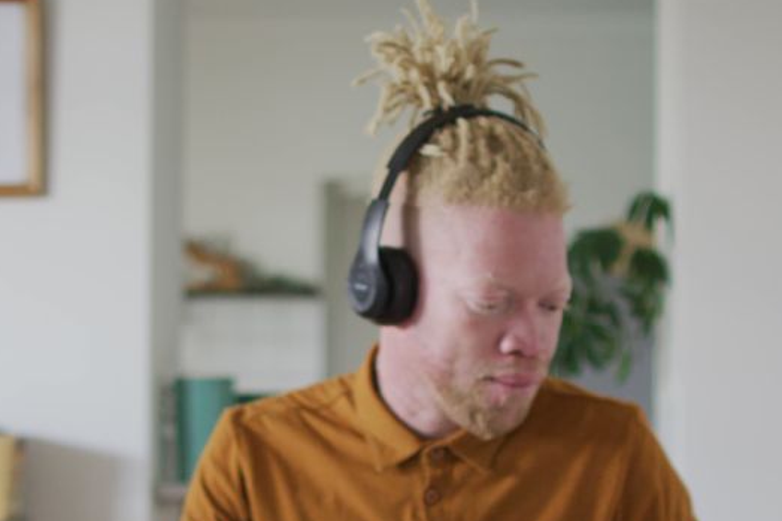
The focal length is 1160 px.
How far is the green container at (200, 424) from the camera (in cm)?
248.4
